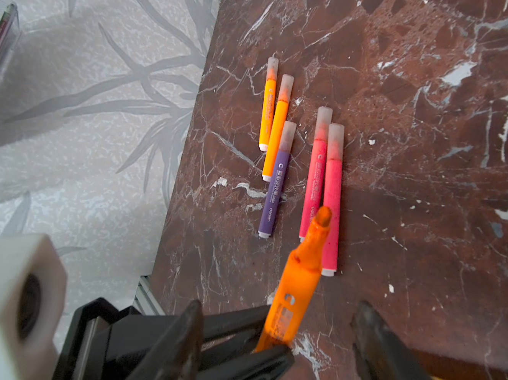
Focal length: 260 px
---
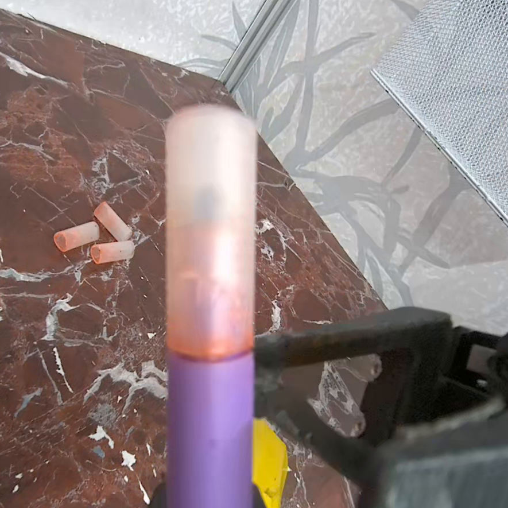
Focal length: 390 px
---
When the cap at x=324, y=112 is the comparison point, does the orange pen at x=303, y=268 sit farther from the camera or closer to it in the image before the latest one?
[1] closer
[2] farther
[1] closer
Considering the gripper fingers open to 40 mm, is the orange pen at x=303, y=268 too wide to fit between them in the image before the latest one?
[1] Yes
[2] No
[2] No
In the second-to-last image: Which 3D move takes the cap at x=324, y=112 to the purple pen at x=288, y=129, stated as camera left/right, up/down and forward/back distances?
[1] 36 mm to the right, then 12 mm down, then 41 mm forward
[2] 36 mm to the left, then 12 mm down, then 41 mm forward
[2] 36 mm to the left, then 12 mm down, then 41 mm forward
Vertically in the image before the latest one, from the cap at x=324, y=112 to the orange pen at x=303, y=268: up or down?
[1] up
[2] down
[2] down
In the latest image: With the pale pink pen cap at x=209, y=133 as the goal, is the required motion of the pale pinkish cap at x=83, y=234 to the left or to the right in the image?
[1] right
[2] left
[1] right
